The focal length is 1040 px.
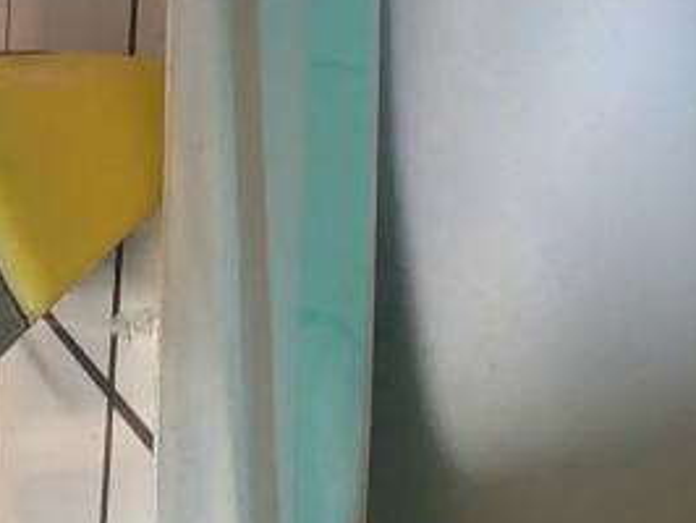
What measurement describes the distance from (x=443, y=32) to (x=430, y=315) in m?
0.03

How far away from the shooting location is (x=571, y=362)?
8.1 cm

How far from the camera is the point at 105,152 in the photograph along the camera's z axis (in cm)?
15.1

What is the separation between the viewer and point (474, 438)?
90 millimetres

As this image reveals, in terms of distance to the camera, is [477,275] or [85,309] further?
[85,309]

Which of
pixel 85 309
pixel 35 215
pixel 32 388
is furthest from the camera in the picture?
pixel 32 388

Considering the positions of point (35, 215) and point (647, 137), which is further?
point (35, 215)

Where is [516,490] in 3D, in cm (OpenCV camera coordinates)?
(1.4, 1.9, 8.6)

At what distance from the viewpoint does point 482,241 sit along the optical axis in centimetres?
8.8

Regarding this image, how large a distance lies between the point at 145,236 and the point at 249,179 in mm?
76

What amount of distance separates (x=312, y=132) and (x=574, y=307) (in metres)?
0.04

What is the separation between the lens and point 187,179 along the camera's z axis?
0.439ft

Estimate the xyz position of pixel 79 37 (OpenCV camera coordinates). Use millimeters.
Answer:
(-58, -49, 221)

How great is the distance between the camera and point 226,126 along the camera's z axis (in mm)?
124

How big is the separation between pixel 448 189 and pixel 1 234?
0.08 metres

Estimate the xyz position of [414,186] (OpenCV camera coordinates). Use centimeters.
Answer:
(0.6, -0.7, 9.4)

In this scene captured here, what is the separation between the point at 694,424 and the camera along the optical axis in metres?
0.07

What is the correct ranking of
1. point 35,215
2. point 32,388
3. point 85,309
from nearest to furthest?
point 35,215 → point 85,309 → point 32,388

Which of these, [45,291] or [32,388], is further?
[32,388]

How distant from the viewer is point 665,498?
75 millimetres

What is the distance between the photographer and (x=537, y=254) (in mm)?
83

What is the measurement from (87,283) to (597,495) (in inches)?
6.39

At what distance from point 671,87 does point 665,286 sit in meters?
0.01
